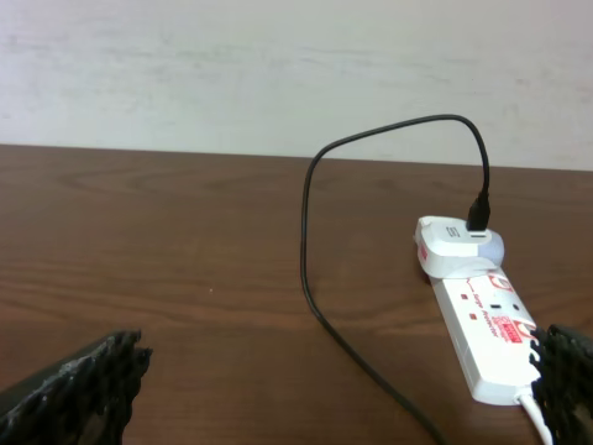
### camera to the point at 300,162 longer than camera to the point at 182,268?
Options: No | Yes
Yes

### What is the depth value of the point at 302,187?
Options: 53.5 cm | 35.0 cm
53.5 cm

### What's the as-the-crow-flies distance from the point at 302,187 to the point at 570,260?
Options: 32.4 cm | 70.3 cm | 14.9 cm | 152.6 cm
32.4 cm

### Calculate the distance from the point at 182,268 to the point at 481,236.
Options: 43.6 cm | 17.3 cm | 10.9 cm | 27.5 cm
27.5 cm

### How far into the scene is the point at 468,287, counting from the camera?
Options: 32.7 cm | 16.7 cm
32.7 cm

### distance from camera to the point at 368,398?
Options: 26.9 cm | 8.6 cm | 15.3 cm
26.9 cm

